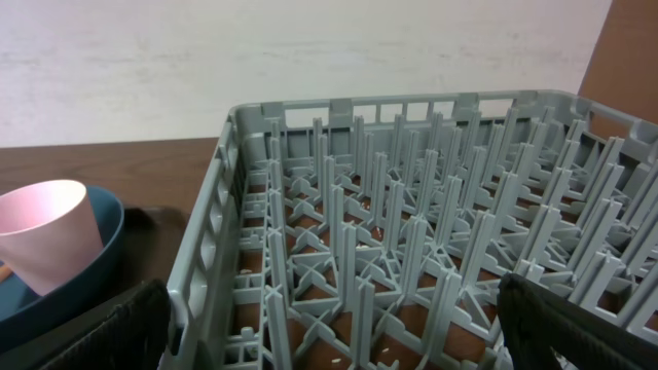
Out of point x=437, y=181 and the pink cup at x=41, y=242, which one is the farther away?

Point x=437, y=181 is further away.

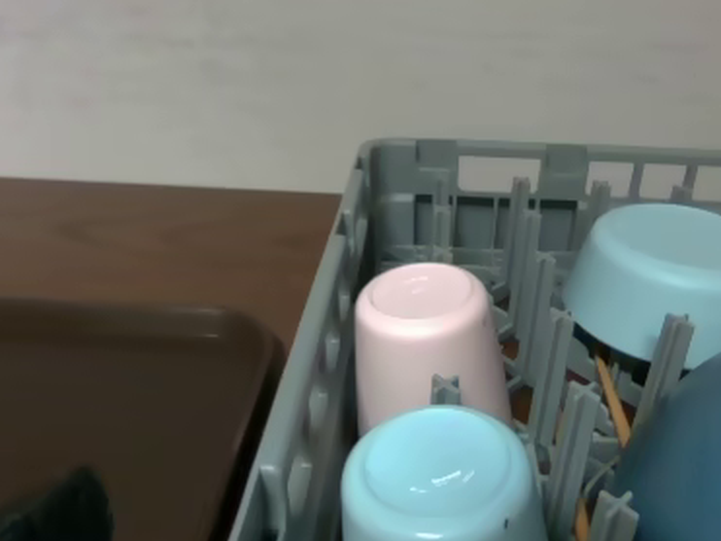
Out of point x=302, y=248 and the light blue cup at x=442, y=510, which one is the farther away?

Point x=302, y=248 is further away.

